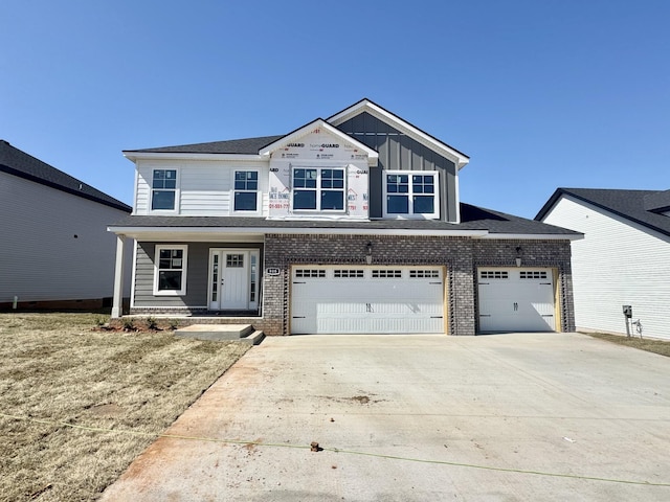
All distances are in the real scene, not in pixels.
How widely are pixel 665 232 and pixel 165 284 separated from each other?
61.9ft

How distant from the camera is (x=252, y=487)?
9.96 feet

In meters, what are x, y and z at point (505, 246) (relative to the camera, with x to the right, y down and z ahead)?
(5.90, -0.16, 12.22)

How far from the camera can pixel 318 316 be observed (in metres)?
11.2

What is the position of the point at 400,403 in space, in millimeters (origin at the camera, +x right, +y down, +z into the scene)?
(977, 2275, 5258)

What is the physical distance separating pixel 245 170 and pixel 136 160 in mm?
3915

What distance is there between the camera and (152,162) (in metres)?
12.8

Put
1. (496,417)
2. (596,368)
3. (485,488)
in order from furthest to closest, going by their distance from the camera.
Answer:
(596,368) → (496,417) → (485,488)

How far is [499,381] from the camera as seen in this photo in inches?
254

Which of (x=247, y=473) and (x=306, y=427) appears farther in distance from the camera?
(x=306, y=427)

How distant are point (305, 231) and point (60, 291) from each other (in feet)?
48.1

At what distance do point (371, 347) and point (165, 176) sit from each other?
9556 millimetres

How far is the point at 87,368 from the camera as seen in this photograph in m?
6.45

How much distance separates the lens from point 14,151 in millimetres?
17562

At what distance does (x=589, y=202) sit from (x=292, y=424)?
18.3 m

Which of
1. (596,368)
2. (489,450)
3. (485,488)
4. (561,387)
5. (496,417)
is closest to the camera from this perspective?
(485,488)

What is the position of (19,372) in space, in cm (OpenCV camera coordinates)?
(-538, 208, 600)

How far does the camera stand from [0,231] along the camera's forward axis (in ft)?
49.5

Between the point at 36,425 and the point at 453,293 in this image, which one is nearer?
the point at 36,425

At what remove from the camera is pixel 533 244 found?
40.4 feet

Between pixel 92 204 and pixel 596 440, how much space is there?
23385mm

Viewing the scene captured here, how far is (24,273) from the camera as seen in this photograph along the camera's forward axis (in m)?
16.0

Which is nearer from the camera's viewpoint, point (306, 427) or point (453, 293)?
point (306, 427)
